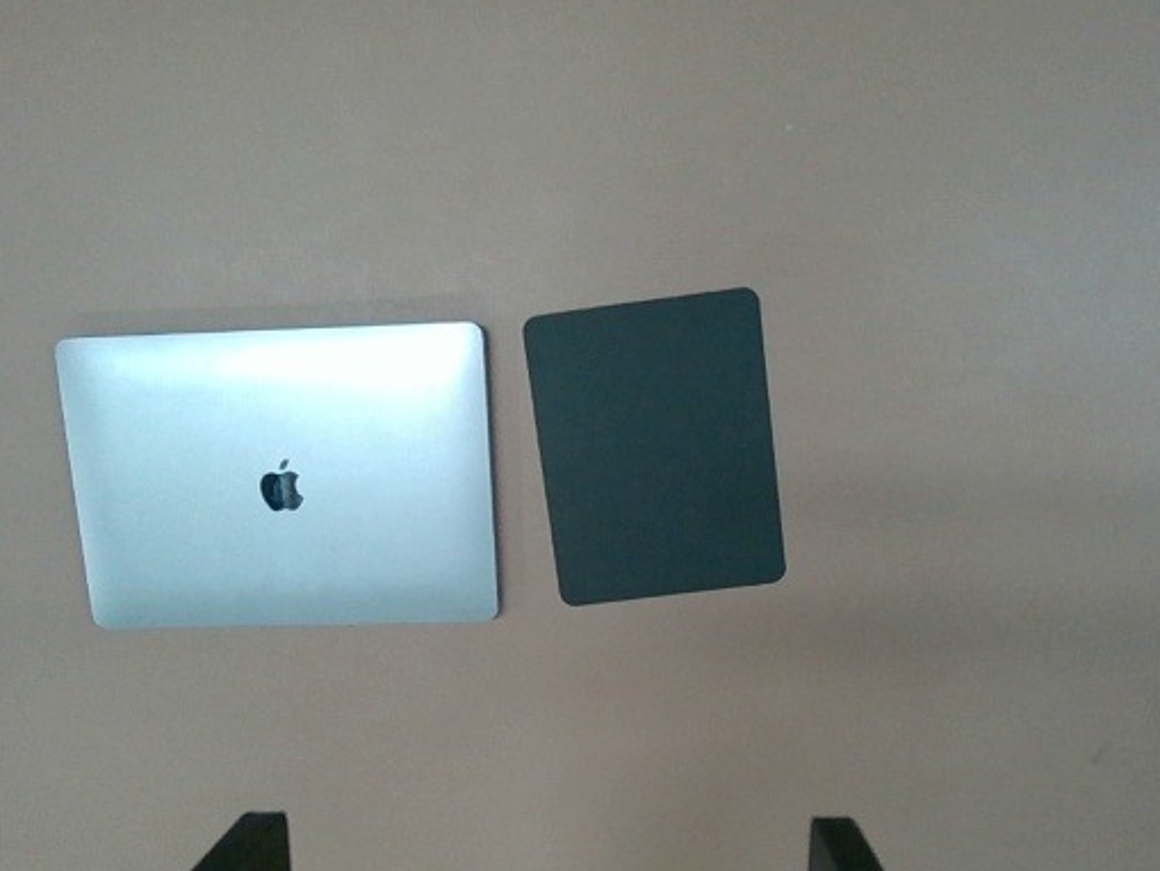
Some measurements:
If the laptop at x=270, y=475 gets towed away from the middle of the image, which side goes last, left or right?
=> right
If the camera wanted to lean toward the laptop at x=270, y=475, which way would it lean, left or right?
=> left
